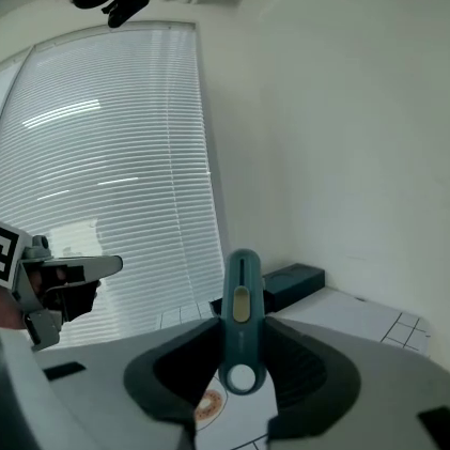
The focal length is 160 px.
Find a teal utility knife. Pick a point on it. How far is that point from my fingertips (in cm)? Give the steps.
Where the fingertips would meet: pixel (233, 317), depth ≈ 10.7 cm
Teal utility knife: pixel (244, 313), depth ≈ 10.2 cm
Forward = object depth − fingertip depth = 10.2 − 10.7 = -0.5 cm
Right of the fingertips ≈ 0.7 cm
Down from the fingertips ≈ -0.5 cm
Distance = √(forward² + right² + down²) = √((-0.5)² + 0.7² + (-0.5)²) = 1.0 cm
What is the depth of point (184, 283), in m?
0.617
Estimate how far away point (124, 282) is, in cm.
52.4
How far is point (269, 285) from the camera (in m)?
0.502
